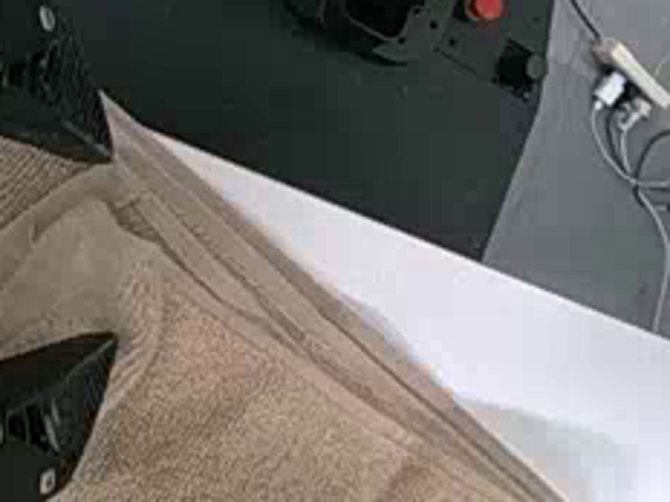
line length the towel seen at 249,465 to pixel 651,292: 1.41 meters
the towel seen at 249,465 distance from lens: 0.23 meters
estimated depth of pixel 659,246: 1.41 meters
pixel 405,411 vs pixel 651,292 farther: Pixel 651,292
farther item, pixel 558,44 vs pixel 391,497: Pixel 558,44
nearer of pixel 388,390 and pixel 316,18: Pixel 388,390
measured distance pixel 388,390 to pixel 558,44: 1.18 meters
